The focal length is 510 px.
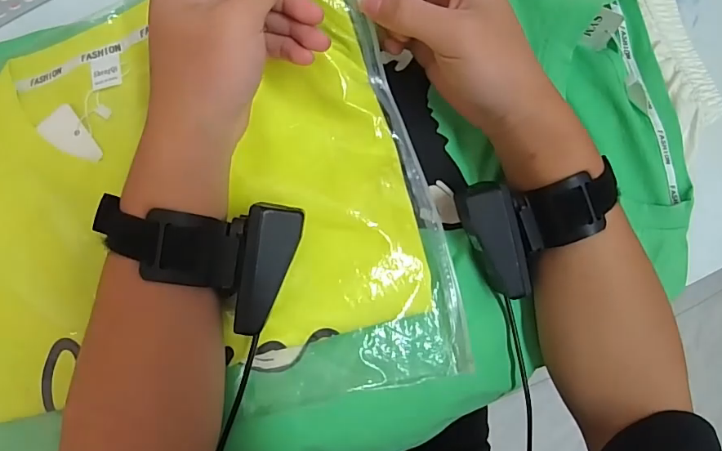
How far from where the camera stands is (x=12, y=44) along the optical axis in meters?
0.279

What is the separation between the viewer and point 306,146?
30.0cm

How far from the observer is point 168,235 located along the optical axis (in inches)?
8.65

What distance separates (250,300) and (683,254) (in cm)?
32.8

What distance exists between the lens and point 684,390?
264mm

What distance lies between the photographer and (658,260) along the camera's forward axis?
33.8 centimetres

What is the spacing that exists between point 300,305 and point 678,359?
24.4 centimetres

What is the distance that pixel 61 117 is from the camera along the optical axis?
282 millimetres

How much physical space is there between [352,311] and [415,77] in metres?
0.163

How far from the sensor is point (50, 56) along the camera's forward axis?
0.289 metres

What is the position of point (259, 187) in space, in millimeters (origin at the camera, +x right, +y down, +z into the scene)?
(-60, -23, 299)

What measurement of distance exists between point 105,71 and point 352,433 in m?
0.278

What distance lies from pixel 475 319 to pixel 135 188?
0.685 ft

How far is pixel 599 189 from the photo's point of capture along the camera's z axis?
0.268 m

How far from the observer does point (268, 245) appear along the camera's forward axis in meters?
0.250

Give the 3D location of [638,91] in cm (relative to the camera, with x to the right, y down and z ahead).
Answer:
(21.6, -10.7, 33.7)

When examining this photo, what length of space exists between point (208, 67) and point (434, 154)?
0.158 metres

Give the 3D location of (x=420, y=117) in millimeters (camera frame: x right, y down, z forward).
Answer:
(40, -71, 326)
